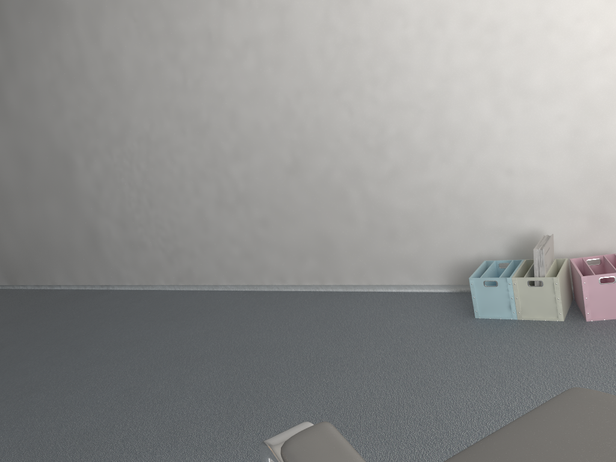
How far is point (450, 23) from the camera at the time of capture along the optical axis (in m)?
2.46

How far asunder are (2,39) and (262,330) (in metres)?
3.56

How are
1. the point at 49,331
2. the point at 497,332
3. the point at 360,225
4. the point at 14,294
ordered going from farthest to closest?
the point at 14,294
the point at 49,331
the point at 360,225
the point at 497,332

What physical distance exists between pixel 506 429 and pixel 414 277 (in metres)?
2.21

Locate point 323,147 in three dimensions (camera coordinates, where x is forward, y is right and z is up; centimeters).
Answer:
(302, 9, 47)

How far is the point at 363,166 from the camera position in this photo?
2.92m

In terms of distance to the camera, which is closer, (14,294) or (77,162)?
(77,162)

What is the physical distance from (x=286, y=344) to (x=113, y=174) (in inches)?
91.7

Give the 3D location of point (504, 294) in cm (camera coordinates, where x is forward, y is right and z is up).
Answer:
(232, 85, -28)

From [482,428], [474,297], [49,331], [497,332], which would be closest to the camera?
[482,428]

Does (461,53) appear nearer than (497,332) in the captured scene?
No

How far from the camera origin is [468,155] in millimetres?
2580

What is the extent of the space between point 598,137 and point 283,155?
5.47 ft

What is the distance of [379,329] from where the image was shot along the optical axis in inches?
99.6

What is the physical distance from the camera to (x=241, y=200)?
3.49 meters

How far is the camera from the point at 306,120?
119 inches

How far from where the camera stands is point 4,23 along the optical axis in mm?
4396

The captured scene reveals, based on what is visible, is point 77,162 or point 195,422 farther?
point 77,162

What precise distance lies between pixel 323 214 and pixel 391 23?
3.65 feet

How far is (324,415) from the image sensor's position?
1893mm

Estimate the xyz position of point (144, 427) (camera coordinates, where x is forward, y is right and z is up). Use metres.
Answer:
(2.09, -0.64, -0.77)

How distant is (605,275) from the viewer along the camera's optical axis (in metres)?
2.10

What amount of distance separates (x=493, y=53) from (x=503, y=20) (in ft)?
0.47
